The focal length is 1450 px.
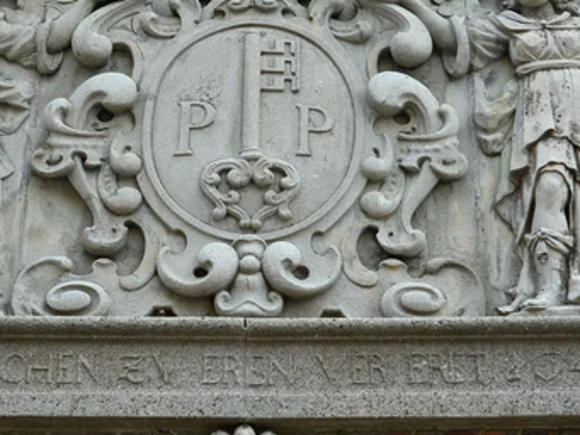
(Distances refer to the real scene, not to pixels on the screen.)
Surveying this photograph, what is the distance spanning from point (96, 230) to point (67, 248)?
125 millimetres

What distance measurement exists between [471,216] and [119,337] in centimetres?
124

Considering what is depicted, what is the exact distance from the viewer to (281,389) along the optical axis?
437 centimetres

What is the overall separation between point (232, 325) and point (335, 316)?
35 cm

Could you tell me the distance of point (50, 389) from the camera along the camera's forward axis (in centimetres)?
435

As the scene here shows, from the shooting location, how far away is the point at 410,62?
504 cm

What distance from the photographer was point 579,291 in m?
4.49

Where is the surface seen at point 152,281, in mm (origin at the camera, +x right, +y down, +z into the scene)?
(-441, 204, 4624)

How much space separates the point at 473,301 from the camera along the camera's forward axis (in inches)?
182

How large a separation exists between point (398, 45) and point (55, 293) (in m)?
1.47

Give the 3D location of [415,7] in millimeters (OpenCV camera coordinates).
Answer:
(445, -743, 5146)

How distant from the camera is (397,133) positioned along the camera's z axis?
16.2 feet

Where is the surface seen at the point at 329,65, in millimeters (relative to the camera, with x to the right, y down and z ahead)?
(136, -529, 5048)

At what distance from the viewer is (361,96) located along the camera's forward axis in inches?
196

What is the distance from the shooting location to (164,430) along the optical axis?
14.3 feet

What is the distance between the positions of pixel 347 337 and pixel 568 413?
695 millimetres

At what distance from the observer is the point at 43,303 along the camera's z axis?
15.0 ft

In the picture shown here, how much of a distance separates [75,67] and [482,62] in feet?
4.68
